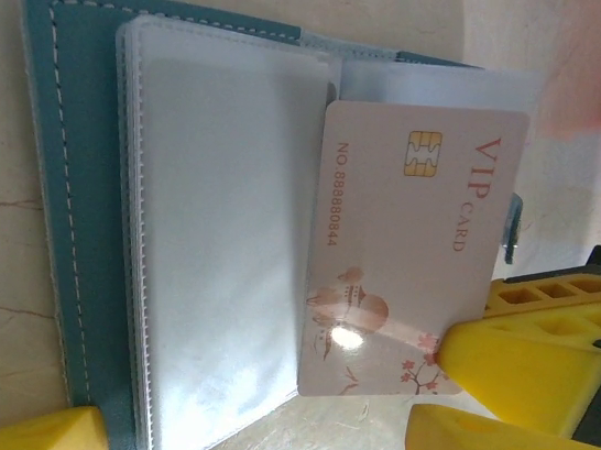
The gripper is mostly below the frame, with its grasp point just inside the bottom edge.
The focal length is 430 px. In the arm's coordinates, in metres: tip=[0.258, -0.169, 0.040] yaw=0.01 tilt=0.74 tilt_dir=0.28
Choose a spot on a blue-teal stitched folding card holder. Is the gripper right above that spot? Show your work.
Blue-teal stitched folding card holder: pixel (69, 33)
Spot straight below the gripper: (212, 400)
Gap right in the picture ≈ -0.025 m
Gap up in the picture ≈ 0.076 m
Picture right, in the arm's axes = (cos(yaw), sin(yaw)) = (cos(0.01), sin(0.01)) = (1.000, 0.010)
Picture up, in the arm's axes = (-sin(yaw), cos(yaw)) = (-0.010, 1.000)
Move = gap right * picture right + gap up * picture up = -0.025 * (1.000, 0.010) + 0.076 * (-0.010, 1.000) = (-0.026, 0.076) m
Goal = tip + move = (0.258, -0.169) + (-0.026, 0.076) = (0.232, -0.093) m
Length of the move = sqrt((-0.026)^2 + 0.076^2) = 0.080 m
Lined up (within 0.02 m)? 0.080 >= 0.02, so no
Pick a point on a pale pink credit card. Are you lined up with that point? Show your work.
Pale pink credit card: pixel (416, 186)
Spot straight below the gripper: (212, 400)
Gap right in the picture ≈ 0.053 m
Gap up in the picture ≈ 0.048 m
Picture right, in the arm's axes = (cos(yaw), sin(yaw)) = (cos(0.01), sin(0.01)) = (1.000, 0.010)
Picture up, in the arm's axes = (-sin(yaw), cos(yaw)) = (-0.010, 1.000)
Move = gap right * picture right + gap up * picture up = 0.053 * (1.000, 0.010) + 0.048 * (-0.010, 1.000) = (0.053, 0.049) m
Goal = tip + move = (0.258, -0.169) + (0.053, 0.049) = (0.311, -0.120) m
Length of the move = sqrt(0.053^2 + 0.049^2) = 0.072 m
Lined up (within 0.02 m)? 0.072 >= 0.02, so no
